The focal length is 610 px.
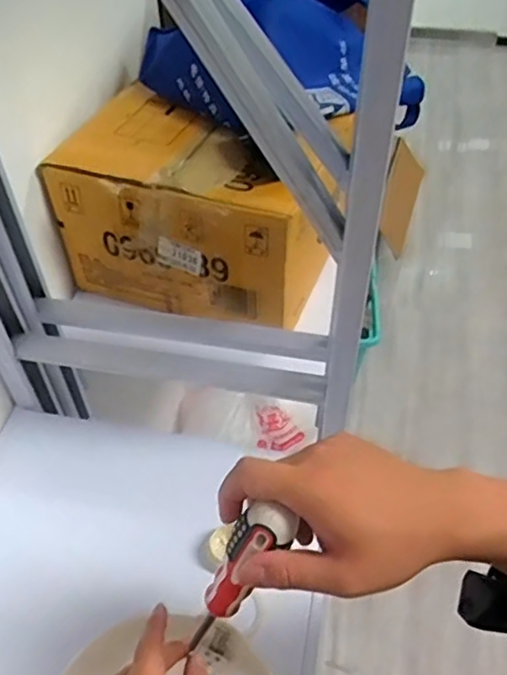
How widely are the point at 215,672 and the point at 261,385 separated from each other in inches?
11.26

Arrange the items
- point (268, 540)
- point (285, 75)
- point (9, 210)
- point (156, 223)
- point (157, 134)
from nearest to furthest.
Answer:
point (268, 540) < point (285, 75) < point (9, 210) < point (156, 223) < point (157, 134)

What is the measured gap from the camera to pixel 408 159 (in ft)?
7.215

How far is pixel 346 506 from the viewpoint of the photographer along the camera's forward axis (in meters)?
0.340

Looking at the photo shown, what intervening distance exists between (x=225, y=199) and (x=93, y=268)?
0.813 ft

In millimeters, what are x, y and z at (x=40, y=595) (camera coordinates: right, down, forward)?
(-223, 271, 629)

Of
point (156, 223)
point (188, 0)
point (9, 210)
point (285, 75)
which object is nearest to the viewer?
point (188, 0)

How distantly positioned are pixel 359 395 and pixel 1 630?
1423 millimetres

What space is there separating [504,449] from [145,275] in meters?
1.483

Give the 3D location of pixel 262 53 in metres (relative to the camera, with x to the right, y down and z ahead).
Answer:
(0.007, -0.206, 0.450)

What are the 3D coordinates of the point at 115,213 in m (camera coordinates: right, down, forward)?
(-0.169, -0.151, 0.752)

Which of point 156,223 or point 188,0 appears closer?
point 188,0

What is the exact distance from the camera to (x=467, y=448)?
1889 mm

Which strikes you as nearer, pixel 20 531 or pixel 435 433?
pixel 20 531

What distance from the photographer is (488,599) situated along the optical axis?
39.7 centimetres

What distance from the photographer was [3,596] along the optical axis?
0.624 m

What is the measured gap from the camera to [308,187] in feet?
1.522

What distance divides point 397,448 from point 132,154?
1.434 meters

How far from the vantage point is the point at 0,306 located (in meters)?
0.665

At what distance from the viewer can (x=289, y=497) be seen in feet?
1.137

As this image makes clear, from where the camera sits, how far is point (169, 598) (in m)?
0.641

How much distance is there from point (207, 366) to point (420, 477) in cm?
35.0

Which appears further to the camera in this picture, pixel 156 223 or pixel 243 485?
pixel 156 223
